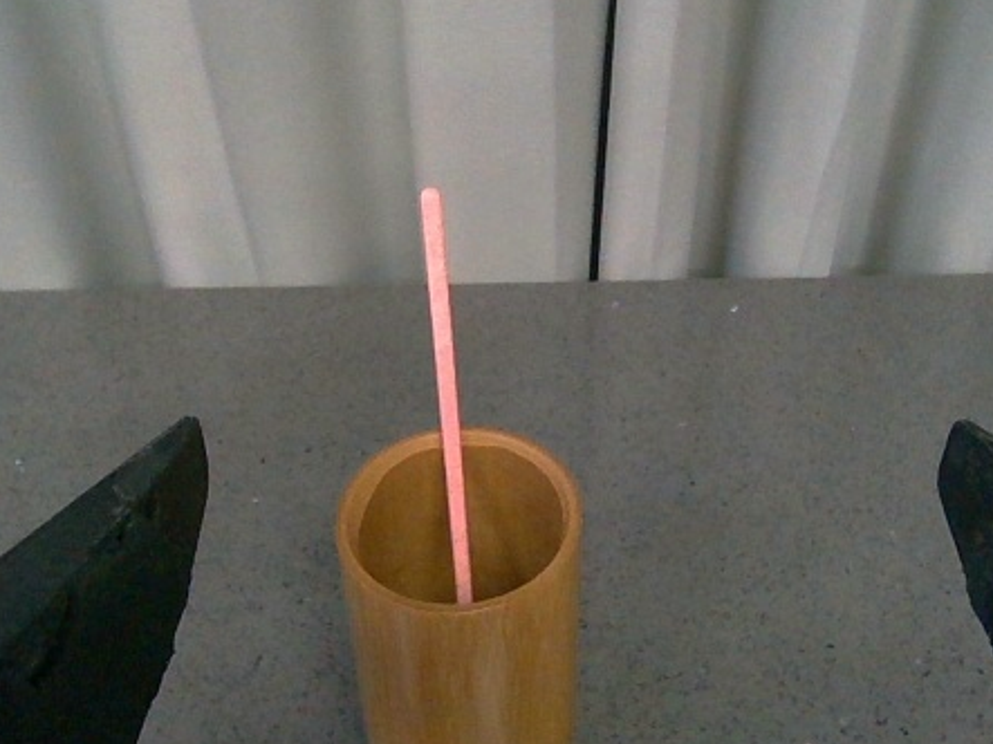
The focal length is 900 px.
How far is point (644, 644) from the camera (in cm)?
39.2
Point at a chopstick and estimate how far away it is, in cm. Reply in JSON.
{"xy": [444, 393], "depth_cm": 31.1}
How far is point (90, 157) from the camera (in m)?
0.64
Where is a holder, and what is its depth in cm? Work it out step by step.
Location: (453, 662)
Edges: (348, 599), (579, 599)
Span in pixels = 579 − 348 = 231 px
Real span ≈ 7.2 cm
Distance = focal length × real span ÷ span in pixels = 900 × 7.2 ÷ 231 = 28.1 cm
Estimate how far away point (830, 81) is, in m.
0.57
